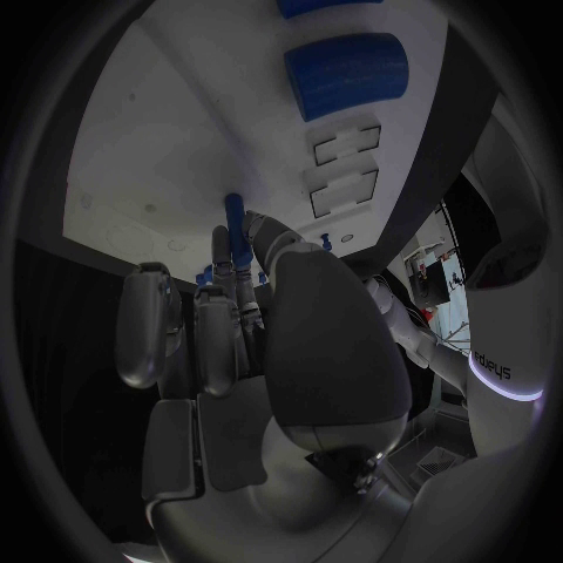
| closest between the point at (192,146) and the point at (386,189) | the point at (192,146) |
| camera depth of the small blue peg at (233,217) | 13 centimeters |
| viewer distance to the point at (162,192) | 10 centimeters |
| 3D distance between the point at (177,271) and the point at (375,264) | 54 centimeters |
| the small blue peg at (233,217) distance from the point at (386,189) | 18 centimeters |
